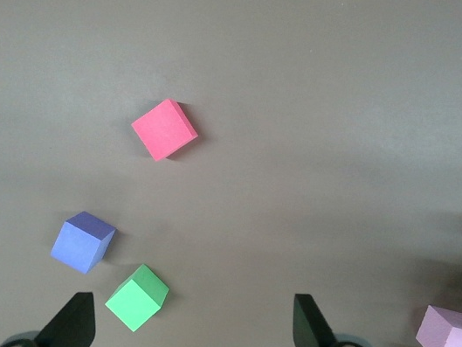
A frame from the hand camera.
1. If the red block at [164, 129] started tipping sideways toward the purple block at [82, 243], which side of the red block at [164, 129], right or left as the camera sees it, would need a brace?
left
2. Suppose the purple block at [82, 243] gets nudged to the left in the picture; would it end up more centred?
no
